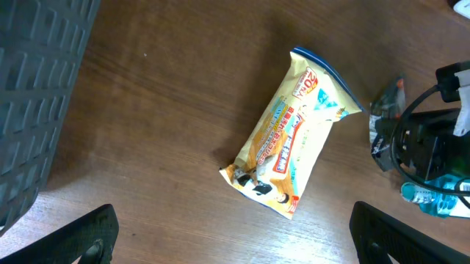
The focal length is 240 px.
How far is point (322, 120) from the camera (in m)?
0.322
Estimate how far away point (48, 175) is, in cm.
30.5
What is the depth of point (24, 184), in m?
0.235
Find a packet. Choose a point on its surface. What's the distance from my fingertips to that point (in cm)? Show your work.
Where the fingertips would meet: pixel (233, 216), depth ≈ 9.5 cm
Packet: pixel (313, 100), depth ≈ 30.8 cm
Forward = object depth - fingertip depth = 30.8 - 9.5 = 21.3 cm
Right of the fingertips ≈ 10.2 cm
Down from the fingertips ≈ -7.5 cm
Distance = √(forward² + right² + down²) = √(21.3² + 10.2² + (-7.5)²) = 24.8 cm
